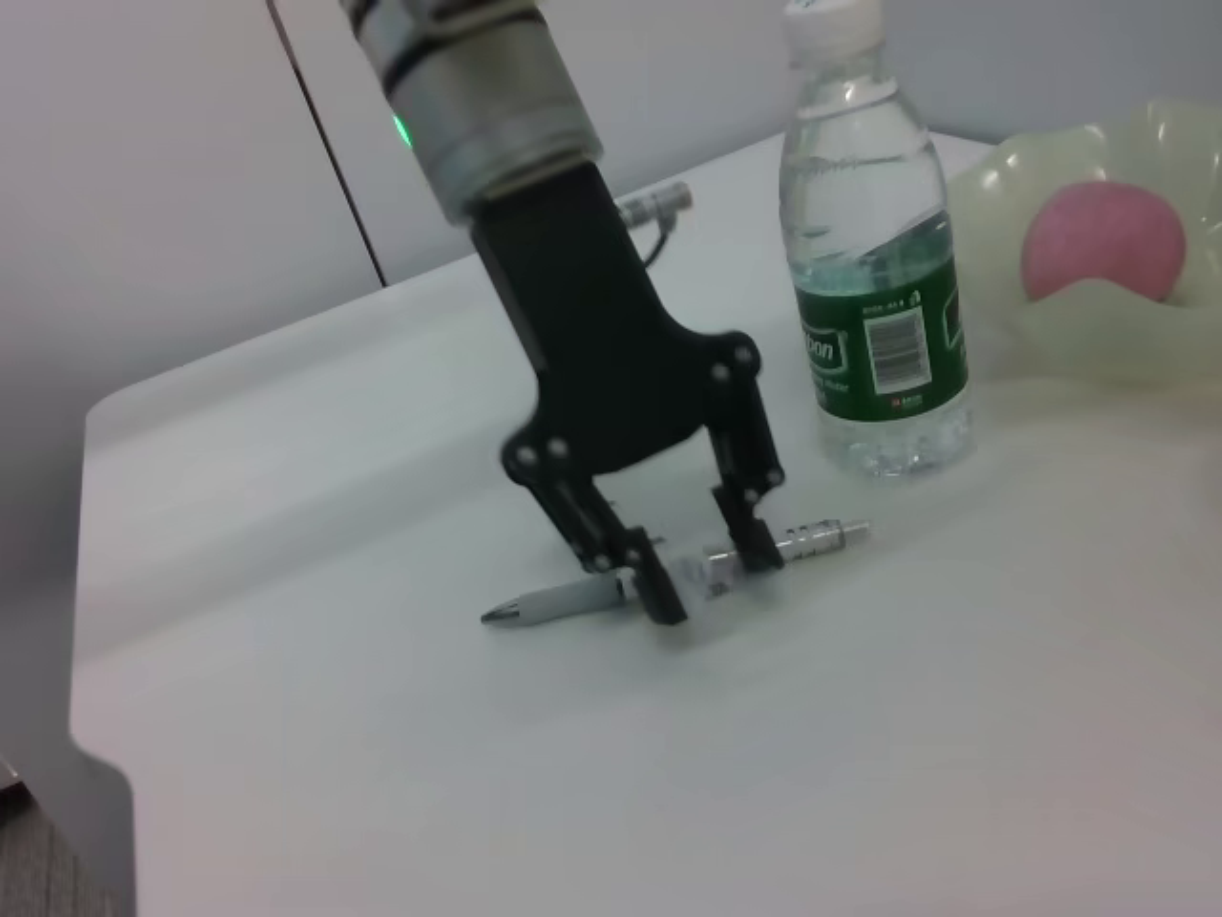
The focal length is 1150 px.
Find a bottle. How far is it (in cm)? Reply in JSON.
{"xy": [867, 285], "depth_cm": 41.0}
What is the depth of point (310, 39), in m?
0.777
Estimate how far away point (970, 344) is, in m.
0.533
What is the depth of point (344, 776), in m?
0.388
